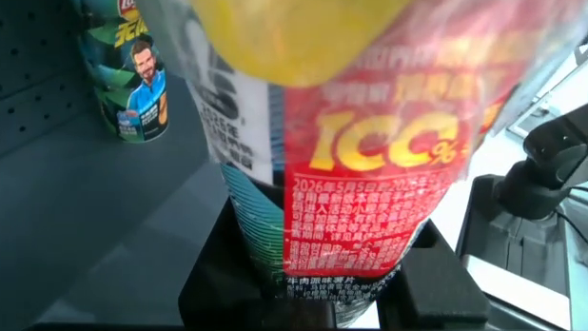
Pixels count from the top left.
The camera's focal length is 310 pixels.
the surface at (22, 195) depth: 10in
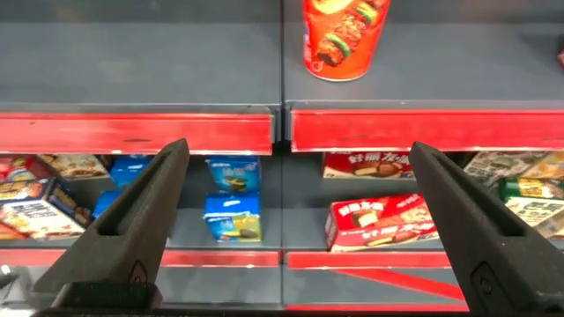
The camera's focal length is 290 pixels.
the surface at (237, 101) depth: 10in
